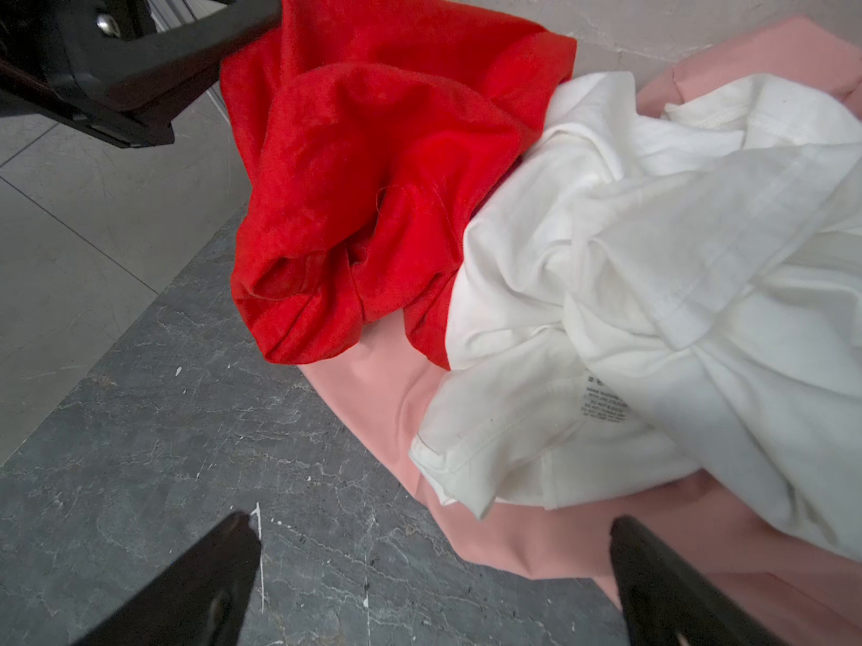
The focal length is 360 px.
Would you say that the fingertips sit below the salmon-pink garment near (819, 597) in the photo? No.
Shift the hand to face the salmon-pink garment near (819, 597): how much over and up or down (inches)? Shift 6.2 inches right and 2.7 inches down.
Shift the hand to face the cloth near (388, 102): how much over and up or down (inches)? Shift 0.6 inches left and 3.8 inches up.
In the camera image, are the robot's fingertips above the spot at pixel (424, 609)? Yes.
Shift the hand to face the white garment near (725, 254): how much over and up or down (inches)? Shift 4.8 inches right and 1.7 inches up.
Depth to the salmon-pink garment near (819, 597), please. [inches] It's about 5.7 inches away.
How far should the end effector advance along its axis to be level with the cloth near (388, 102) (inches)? About 4.2 inches.
